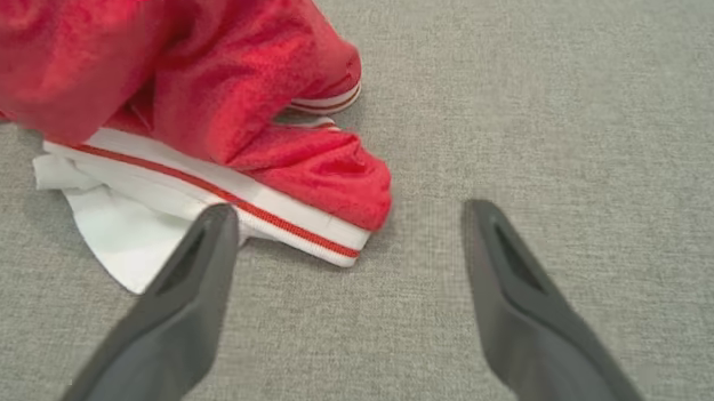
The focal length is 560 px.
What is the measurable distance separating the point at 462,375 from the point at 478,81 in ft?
0.506

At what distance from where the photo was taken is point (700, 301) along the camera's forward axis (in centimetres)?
21.6

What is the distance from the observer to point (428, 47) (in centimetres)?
31.0

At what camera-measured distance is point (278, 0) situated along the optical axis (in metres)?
0.187

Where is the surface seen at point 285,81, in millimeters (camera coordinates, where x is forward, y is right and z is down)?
(200, -26, -43)

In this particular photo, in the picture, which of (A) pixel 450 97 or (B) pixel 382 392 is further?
(A) pixel 450 97

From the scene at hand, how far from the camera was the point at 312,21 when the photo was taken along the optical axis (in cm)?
20.3

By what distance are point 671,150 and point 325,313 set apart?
0.574ft

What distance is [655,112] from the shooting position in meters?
0.276

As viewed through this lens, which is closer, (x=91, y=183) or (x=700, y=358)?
(x=700, y=358)

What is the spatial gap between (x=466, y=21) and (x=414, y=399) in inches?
8.71

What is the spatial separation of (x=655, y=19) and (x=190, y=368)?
34.0 cm

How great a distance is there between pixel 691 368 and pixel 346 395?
0.394 ft

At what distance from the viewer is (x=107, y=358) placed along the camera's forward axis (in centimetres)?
7.1

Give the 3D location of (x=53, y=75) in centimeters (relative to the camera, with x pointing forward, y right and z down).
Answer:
(16.9, -9.6, -3.9)

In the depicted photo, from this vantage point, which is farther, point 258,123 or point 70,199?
point 70,199

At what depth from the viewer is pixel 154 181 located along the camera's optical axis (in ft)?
0.753

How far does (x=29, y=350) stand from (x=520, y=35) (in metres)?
0.285

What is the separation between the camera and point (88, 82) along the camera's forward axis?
0.174 m

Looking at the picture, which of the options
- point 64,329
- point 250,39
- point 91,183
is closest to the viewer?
point 250,39

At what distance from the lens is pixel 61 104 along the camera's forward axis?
0.579 feet

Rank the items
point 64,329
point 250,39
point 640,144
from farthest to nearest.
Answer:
point 640,144
point 64,329
point 250,39

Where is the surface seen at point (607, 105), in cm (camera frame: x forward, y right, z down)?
(28.0, 12.3, -4.7)
